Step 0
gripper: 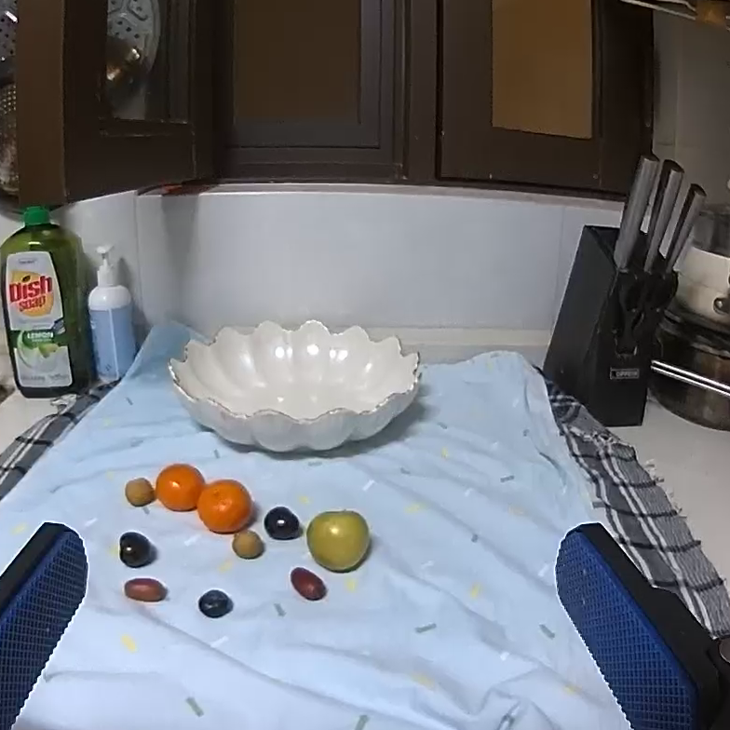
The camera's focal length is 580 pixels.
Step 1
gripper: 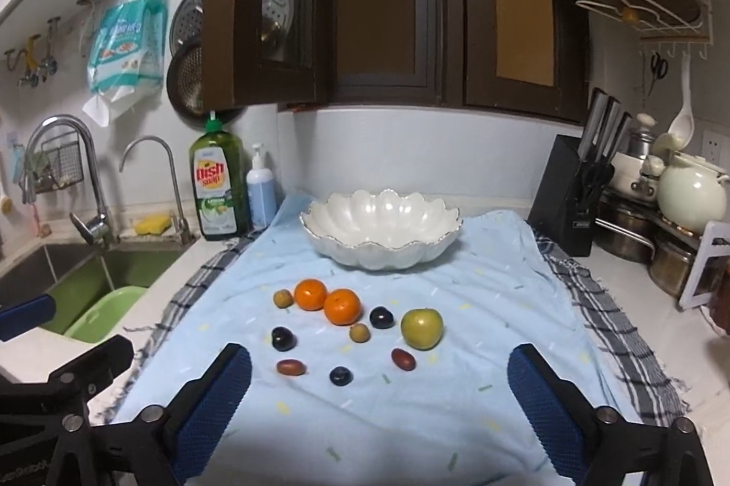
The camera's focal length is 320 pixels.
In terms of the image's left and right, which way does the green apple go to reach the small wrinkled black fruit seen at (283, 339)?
Left
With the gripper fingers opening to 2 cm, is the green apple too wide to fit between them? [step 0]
Yep
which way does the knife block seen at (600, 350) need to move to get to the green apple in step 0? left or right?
Left
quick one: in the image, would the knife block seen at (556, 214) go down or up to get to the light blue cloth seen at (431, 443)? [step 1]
Down
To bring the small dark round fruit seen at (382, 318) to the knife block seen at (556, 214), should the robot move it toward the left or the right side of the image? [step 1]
Right
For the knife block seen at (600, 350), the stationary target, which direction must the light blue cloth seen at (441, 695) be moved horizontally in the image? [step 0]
Right
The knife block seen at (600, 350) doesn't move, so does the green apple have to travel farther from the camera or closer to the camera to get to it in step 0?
Farther
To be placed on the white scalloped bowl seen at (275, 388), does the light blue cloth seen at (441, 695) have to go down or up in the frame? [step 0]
Up
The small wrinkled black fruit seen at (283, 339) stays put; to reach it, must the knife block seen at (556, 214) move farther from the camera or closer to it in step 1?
Closer
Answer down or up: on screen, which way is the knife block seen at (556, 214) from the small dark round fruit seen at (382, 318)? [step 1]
Up
